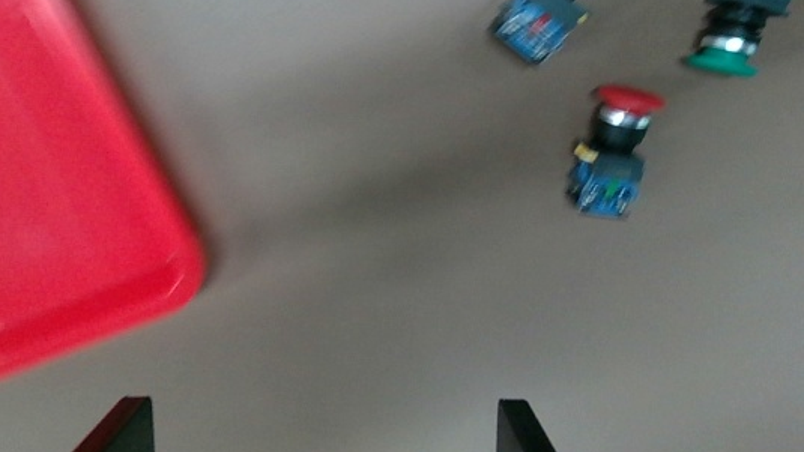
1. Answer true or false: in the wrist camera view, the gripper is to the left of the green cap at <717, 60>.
true
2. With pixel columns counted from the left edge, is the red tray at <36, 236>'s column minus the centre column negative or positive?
negative
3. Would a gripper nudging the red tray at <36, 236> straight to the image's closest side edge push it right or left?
left
